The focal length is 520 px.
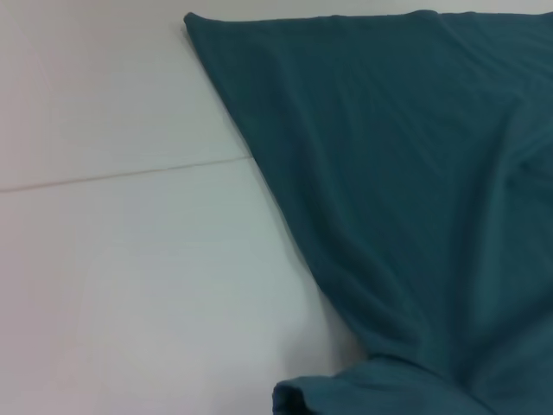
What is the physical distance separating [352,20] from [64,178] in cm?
39.3

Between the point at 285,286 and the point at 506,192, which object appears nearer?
the point at 285,286

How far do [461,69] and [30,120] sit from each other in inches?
17.21

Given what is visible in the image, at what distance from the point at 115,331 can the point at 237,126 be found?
0.22m

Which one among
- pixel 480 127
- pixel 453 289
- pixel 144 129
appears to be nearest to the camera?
pixel 453 289

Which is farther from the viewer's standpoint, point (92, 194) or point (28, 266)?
point (92, 194)

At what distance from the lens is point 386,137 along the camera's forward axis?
0.48m

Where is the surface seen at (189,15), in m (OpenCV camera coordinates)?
(-0.087, -0.209, 0.566)

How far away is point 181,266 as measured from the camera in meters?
0.35

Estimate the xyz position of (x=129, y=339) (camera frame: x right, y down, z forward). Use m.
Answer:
(-0.084, 0.076, 0.314)

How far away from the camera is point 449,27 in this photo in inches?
25.19

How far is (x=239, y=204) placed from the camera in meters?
0.40

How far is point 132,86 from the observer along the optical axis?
18.94 inches

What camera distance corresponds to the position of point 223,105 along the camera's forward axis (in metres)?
0.48

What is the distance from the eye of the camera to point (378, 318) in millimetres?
346

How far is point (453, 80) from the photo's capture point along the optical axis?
562 millimetres

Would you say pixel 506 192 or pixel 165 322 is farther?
pixel 506 192

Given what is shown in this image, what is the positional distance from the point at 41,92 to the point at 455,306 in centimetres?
37.6

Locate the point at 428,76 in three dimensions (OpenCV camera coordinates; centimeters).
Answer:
(16.6, -14.2, 56.1)

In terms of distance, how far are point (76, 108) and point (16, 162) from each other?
7.8cm

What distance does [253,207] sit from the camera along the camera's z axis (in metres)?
0.40

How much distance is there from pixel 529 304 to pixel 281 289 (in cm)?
17.1

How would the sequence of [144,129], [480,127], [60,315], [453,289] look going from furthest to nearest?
[480,127], [144,129], [453,289], [60,315]
